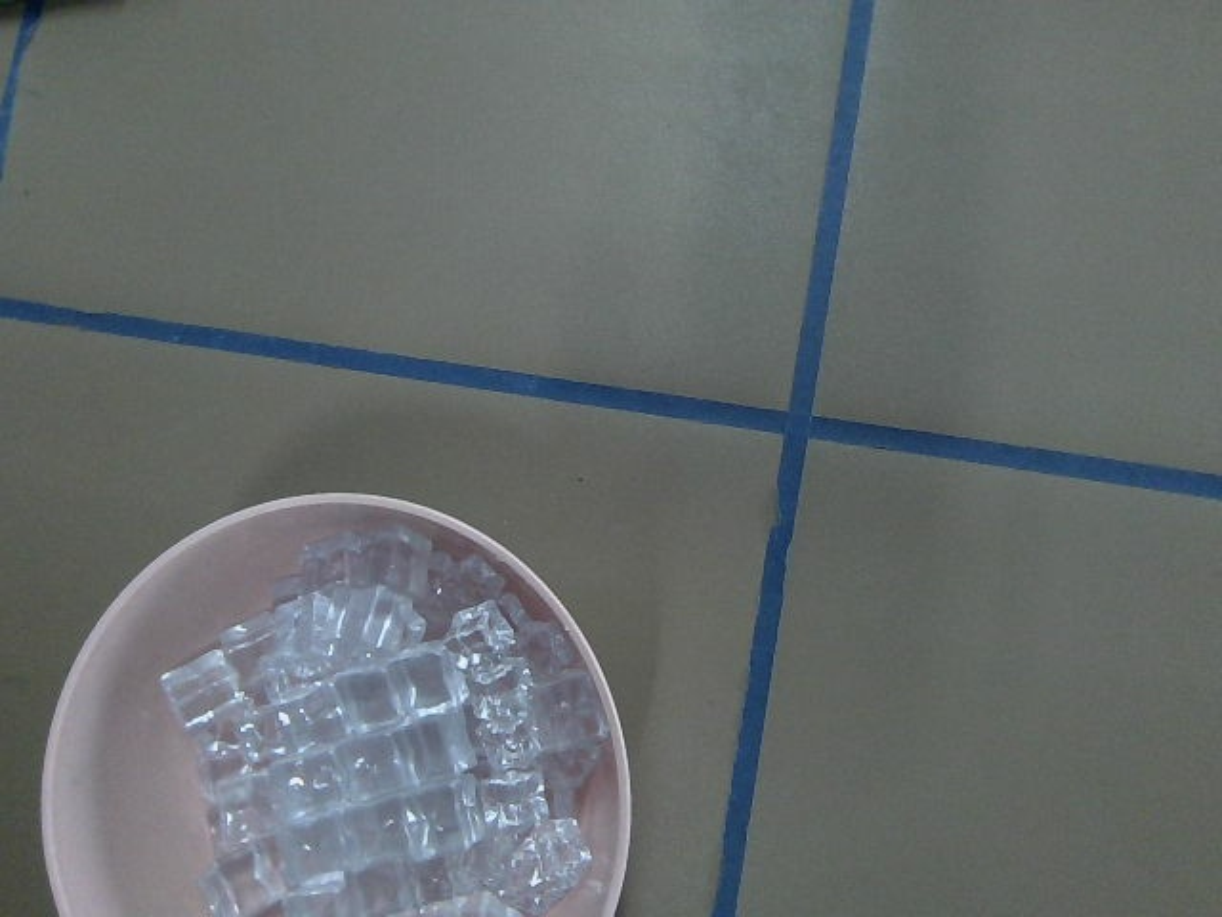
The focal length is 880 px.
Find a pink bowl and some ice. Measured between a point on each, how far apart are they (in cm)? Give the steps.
Pink bowl: pixel (125, 831), depth ~ 32.7 cm
Ice: pixel (430, 686), depth ~ 32.9 cm
Offset across the image ~ 12.5 cm
Depth offset = 32.9 - 32.7 = 0.2 cm
Distance = sqrt(offset across the image**2 + depth offset**2) = sqrt(12.5**2 + 0.2**2) = 12.5 cm
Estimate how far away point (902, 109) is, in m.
0.392
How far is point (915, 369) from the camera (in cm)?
38.1
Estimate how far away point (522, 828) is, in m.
0.329
